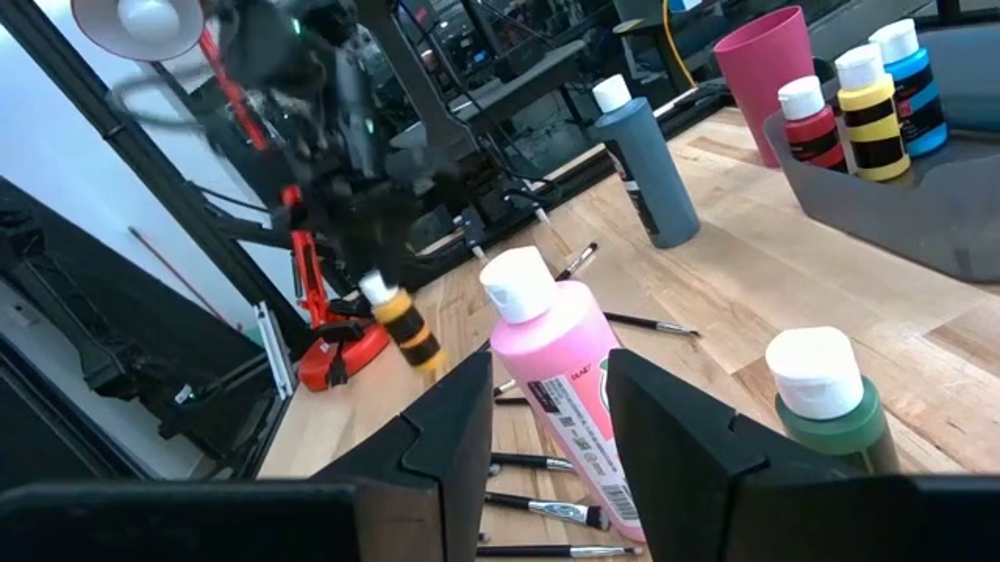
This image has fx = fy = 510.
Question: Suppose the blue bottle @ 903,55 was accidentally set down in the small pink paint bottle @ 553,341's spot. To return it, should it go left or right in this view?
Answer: right

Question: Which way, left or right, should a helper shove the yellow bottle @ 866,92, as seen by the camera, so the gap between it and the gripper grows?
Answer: right

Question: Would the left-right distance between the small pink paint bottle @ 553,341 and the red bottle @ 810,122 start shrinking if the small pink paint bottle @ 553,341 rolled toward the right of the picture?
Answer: yes

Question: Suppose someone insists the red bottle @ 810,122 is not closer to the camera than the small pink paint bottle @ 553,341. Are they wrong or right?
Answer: right

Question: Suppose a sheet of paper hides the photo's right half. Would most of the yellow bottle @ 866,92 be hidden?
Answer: yes

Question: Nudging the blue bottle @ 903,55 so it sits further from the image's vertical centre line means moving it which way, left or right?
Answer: right

